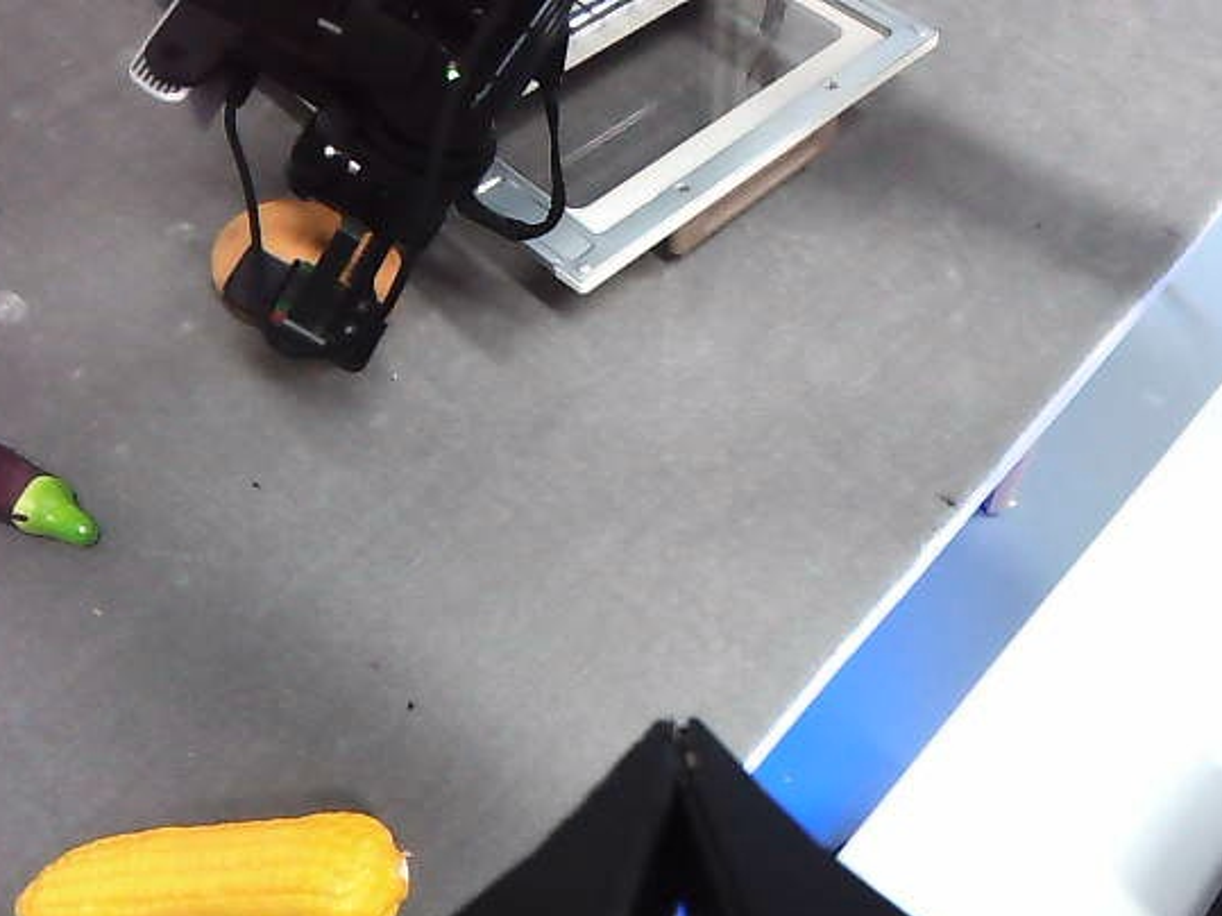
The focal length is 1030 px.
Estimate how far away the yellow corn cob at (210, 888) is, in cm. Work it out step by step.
Physical size ≈ 13.4 cm
Edges: (18, 898), (407, 878)
Size in pixels = sqrt((407 - 18)^2 + (898 - 878)^2) = 390 px
Distance = focal length * physical size / size in pixels = 1030 * 13.4 / 390 = 35.4 cm
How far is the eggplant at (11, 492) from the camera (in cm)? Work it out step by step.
Physical size ≈ 2.8 cm
Edges: (2, 520), (24, 458)
Size in pixels = sqrt((24 - 2)^2 + (520 - 458)^2) = 66 px
Distance = focal length * physical size / size in pixels = 1030 * 2.8 / 66 = 43.7 cm
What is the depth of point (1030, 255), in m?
0.580
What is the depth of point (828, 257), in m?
0.572
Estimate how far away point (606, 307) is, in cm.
54.5
